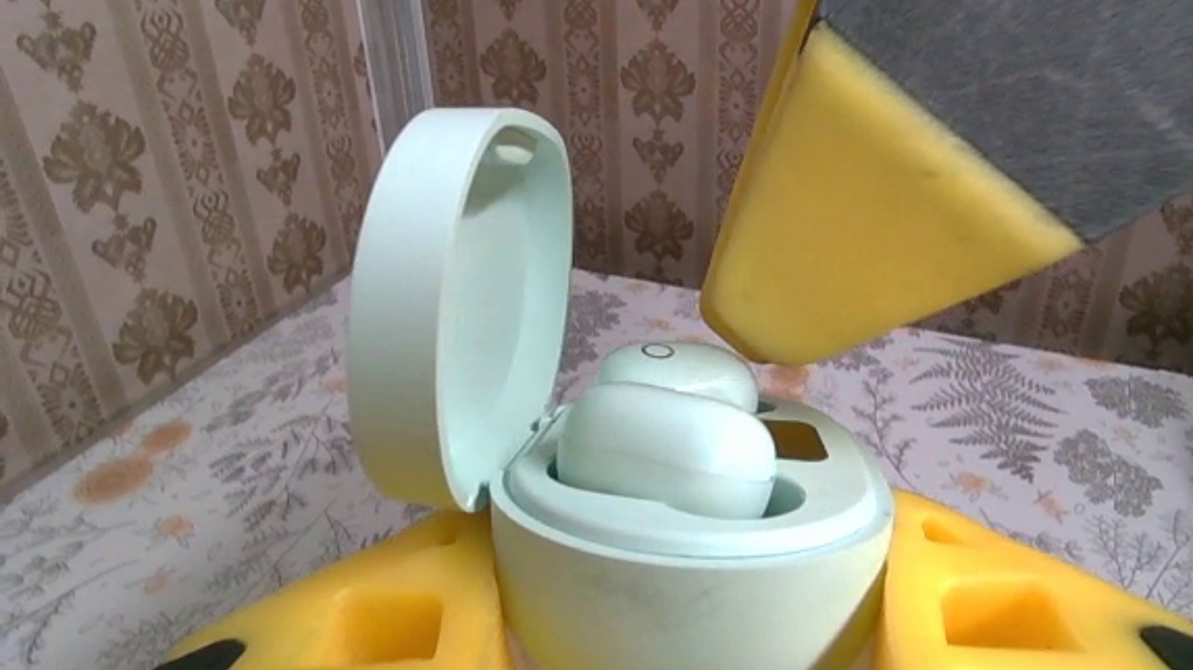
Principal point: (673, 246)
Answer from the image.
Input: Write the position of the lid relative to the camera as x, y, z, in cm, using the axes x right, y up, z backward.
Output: -2.3, -0.8, -9.4
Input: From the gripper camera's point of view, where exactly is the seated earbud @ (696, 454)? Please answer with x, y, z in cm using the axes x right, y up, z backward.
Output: 0.2, -1.8, -7.0
